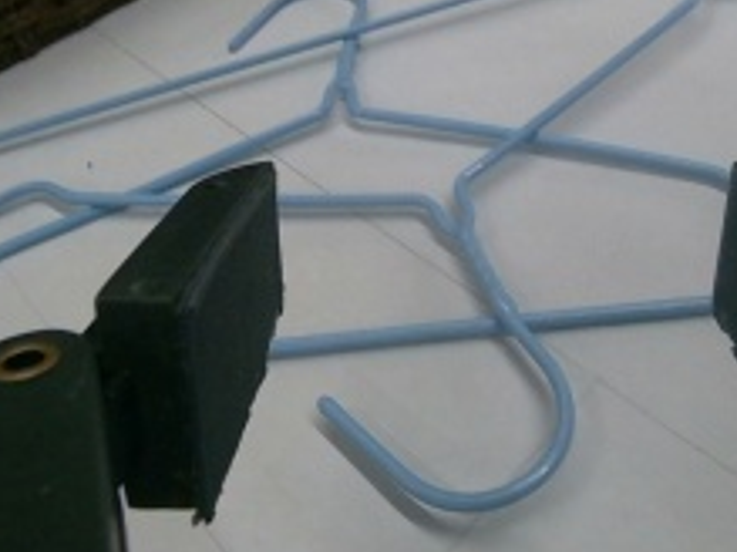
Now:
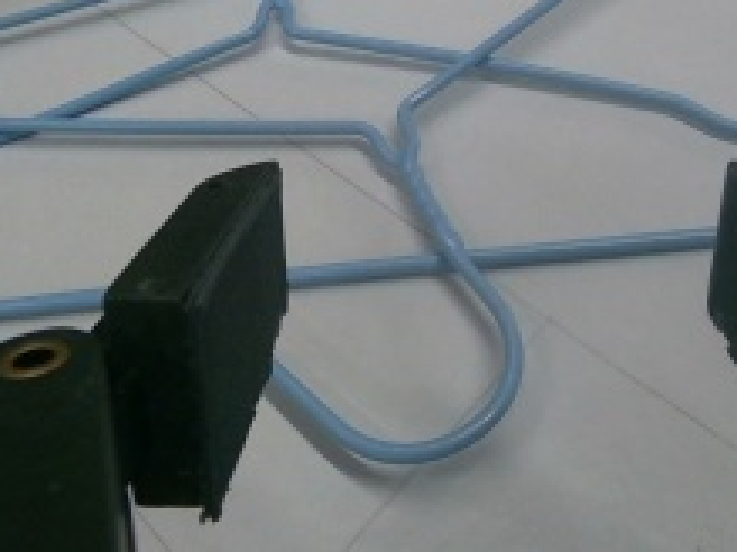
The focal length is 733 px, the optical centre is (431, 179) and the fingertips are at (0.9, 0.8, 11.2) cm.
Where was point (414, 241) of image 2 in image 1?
[472, 306]
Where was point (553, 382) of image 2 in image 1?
[604, 438]
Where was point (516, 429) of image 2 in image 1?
[570, 482]
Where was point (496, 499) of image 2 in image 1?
[552, 548]
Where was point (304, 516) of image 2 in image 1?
out of view
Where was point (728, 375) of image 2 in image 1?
out of view
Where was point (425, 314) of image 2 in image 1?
[484, 374]
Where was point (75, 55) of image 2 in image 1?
[162, 135]
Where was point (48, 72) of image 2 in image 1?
[138, 151]
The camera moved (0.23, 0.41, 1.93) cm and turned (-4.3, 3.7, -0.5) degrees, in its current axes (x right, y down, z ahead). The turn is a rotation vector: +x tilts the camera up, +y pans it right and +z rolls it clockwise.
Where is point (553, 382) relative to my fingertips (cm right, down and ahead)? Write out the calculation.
Same point in image 1: (604, 438)
Lens distortion: small
With the camera's turn undone = (604, 438) rotated by (4.3, -3.7, 0.5) degrees = (549, 376)
Parallax in y = 376 - 382 = -6 px, too small to triangulate
Depth ≈ 16.6 cm
Right of the camera = (x - centre x) · depth / focal length = (553 - 431) · 16.6 / 733 = 2.8 cm
Down from the camera = (y - centre y) · depth / focal length = (382 - 179) · 16.6 / 733 = 4.6 cm
From the fingertips = (right, down, depth) - fingertips = (2.8, 4.6, 16.6) - (0.9, 0.8, 11.2) = (1.9, 3.8, 5.4) cm
Between the fingers? no
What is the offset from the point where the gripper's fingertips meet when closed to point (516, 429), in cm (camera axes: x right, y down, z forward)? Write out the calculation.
Same point in image 1: (570, 482)
Lens distortion: small, but the point shifts too little to triangulate reliably
Depth ≈ 16.0 cm
Right of the camera = (x - centre x) · depth / focal length = (516 - 431) · 16.0 / 733 = 1.9 cm
Down from the camera = (y - centre y) · depth / focal length = (429 - 179) · 16.0 / 733 = 5.5 cm
From the fingertips = (right, down, depth) - fingertips = (1.9, 5.5, 16.0) - (0.9, 0.8, 11.2) = (1.0, 4.7, 4.8) cm
Between the fingers? no
